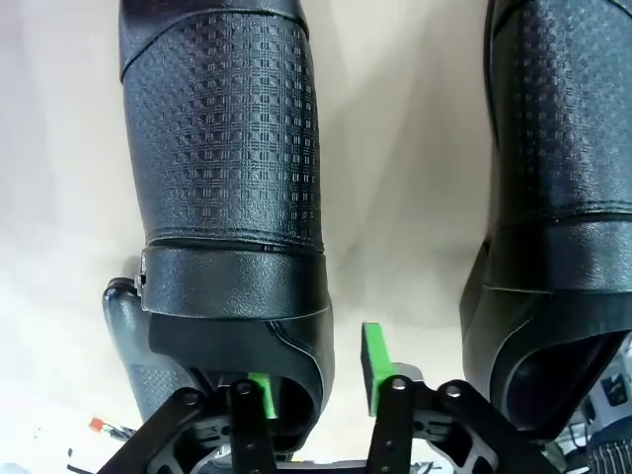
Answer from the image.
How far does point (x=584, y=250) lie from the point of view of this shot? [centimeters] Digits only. 8.7
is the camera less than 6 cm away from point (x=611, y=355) No
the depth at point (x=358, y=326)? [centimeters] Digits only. 24.0
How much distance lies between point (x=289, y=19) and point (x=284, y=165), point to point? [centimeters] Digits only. 5.4
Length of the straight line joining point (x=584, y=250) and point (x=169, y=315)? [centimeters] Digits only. 13.7
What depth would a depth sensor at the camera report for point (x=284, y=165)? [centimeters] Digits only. 11.5
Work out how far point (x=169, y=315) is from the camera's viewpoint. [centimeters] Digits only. 11.6
